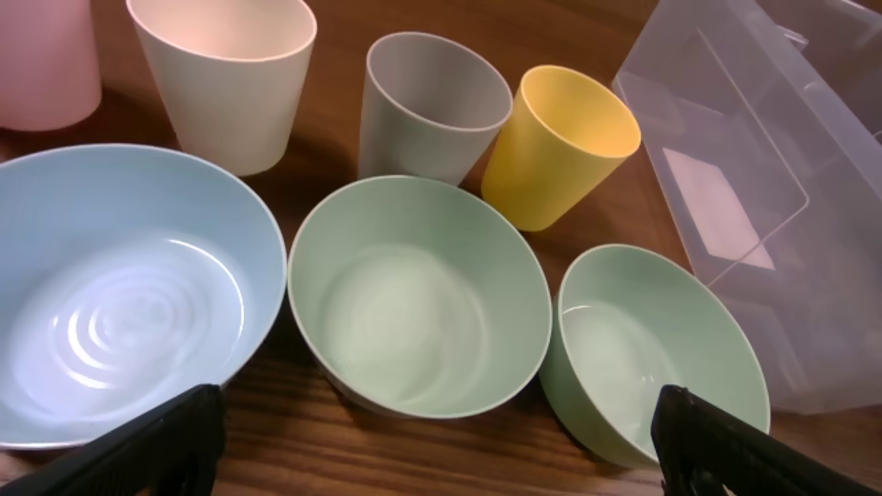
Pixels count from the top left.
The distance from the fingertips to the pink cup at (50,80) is 24.6 cm.
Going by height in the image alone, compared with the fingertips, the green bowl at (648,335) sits higher.
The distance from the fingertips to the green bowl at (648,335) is 21.5 cm.
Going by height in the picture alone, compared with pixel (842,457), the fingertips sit higher.
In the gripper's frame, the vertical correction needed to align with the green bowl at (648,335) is 9.3 cm down.
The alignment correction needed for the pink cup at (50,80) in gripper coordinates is 18.6 cm left and 5.1 cm up.
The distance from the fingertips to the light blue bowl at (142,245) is 18.0 cm.
